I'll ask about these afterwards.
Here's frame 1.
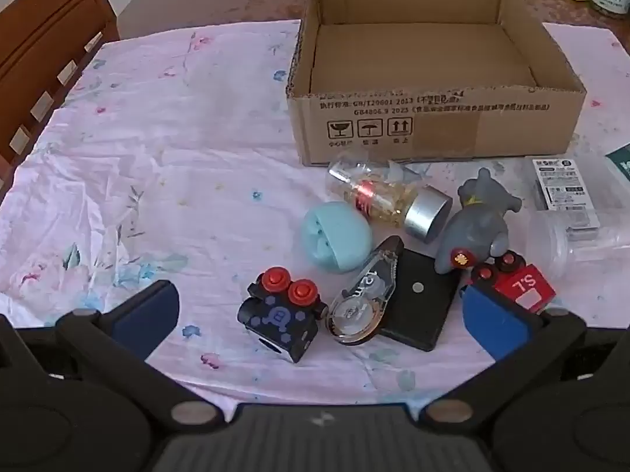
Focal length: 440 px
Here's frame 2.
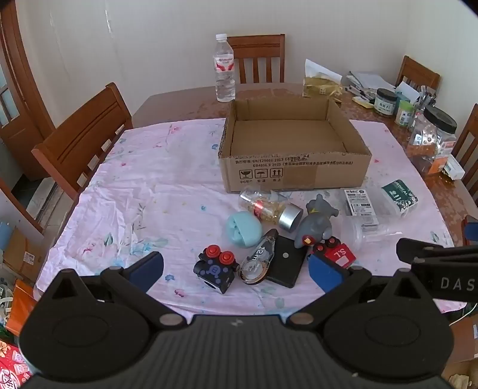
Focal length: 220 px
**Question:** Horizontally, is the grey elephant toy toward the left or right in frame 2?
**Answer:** right

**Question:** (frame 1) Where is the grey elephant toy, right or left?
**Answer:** right

